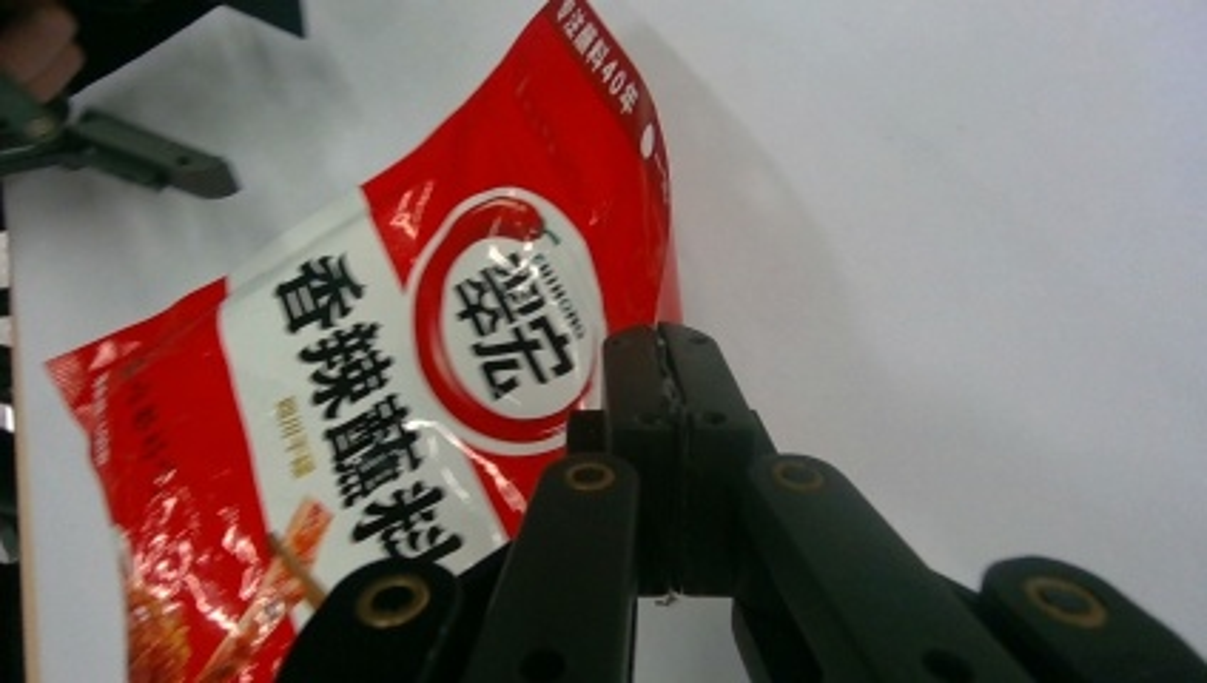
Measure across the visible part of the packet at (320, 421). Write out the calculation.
True size ~ 19.2 cm
Edge pixels: (123, 563), (668, 171)
Size in the image = sqrt((668 - 123)**2 + (563 - 171)**2) = 671 px
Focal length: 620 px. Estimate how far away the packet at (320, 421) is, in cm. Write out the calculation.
Distance from the camera = focal length * true size / size in the image = 620 * 19.2 / 671 = 17.7 cm
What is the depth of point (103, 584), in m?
0.20
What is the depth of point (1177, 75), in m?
0.16
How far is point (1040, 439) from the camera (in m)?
0.14
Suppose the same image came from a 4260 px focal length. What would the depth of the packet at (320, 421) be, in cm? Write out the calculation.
Distance from the camera = focal length * true size / size in the image = 4260 * 19.2 / 671 = 121.9 cm
